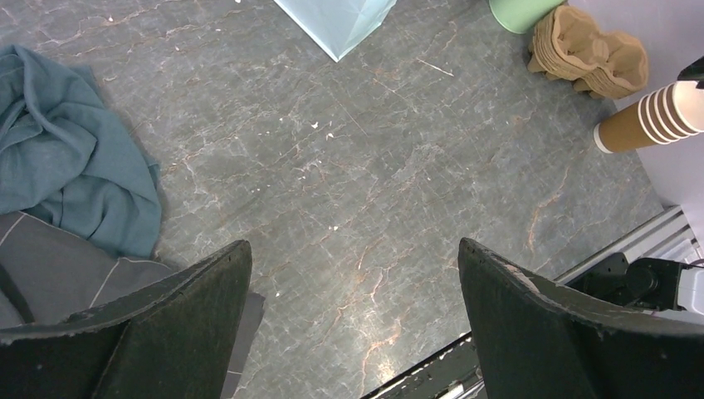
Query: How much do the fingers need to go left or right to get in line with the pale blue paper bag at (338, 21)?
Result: Left by 2.0 cm
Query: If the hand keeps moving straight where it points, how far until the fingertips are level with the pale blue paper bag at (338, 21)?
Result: 38.8 cm
